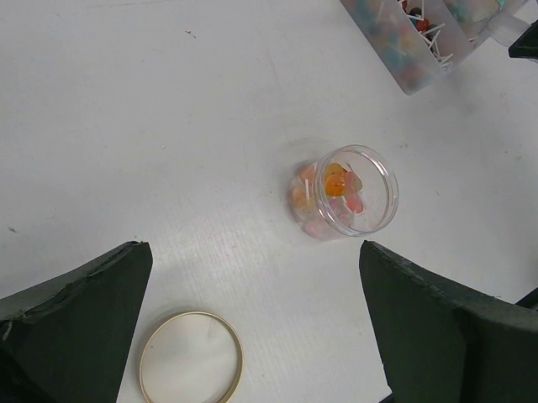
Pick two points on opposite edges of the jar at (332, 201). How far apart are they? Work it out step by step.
Real span ≈ 10.1 cm
Edge pixels: (296, 220), (393, 172)
Span in the image = sqrt((393 - 296)^2 + (220 - 172)^2) = 108 px
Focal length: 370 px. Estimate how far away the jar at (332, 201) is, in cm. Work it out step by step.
Distance = focal length * real span / span in the image = 370 * 10.1 / 108 = 34.6 cm
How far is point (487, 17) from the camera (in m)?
0.464
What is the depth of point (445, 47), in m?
0.446
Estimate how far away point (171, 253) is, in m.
0.309
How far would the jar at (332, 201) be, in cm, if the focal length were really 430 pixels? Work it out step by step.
Distance = focal length * real span / span in the image = 430 * 10.1 / 108 = 40.2 cm
